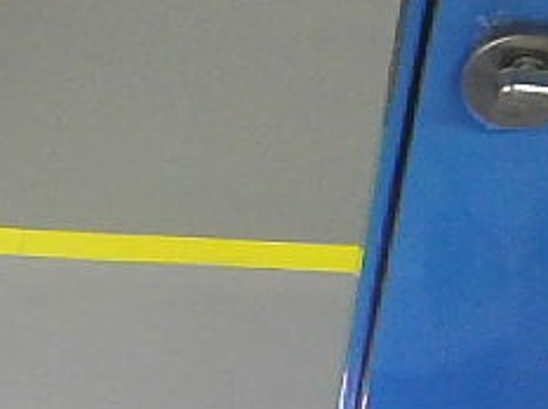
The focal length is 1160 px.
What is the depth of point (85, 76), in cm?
202.2
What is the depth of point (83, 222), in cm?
179.3
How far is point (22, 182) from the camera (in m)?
1.842
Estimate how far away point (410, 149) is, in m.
0.573
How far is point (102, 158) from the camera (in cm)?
185.4
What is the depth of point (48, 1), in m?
2.135
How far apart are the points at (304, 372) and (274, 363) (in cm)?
5.0
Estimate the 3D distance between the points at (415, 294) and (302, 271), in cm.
108.2
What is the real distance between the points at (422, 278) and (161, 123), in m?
1.342
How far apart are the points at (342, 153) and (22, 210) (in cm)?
52.0
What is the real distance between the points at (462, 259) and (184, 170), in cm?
126.3
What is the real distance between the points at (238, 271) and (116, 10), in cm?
68.1
